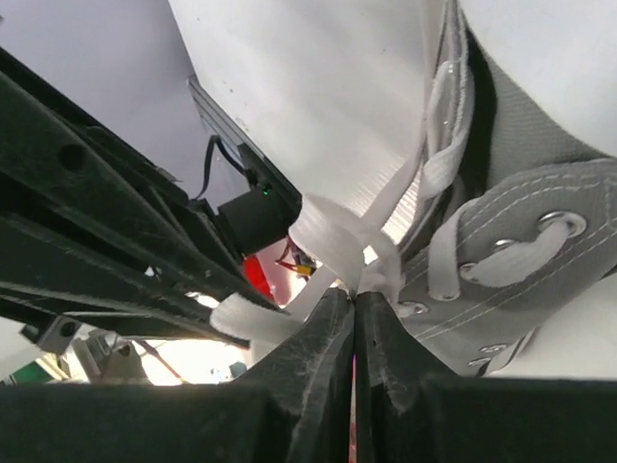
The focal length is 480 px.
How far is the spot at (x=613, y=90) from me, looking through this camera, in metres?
roughly 0.076 m

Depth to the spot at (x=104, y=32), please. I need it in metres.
roughly 0.620 m

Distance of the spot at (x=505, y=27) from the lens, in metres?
roughly 0.089 m

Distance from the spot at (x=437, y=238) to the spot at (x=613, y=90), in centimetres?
roughly 5.9 cm

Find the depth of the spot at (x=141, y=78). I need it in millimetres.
roughly 672 mm

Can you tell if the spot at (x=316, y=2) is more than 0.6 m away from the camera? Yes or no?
no

